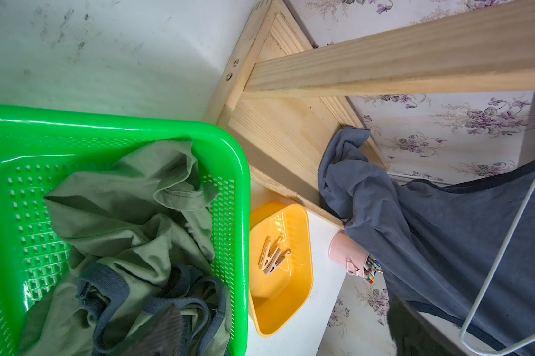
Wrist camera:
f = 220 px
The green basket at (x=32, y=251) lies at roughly 22.8 centimeters from the camera.
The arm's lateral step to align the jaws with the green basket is 27.0 centimeters left.
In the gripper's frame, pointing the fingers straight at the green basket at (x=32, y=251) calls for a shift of 27.0 centimeters left and 6.9 centimeters down.
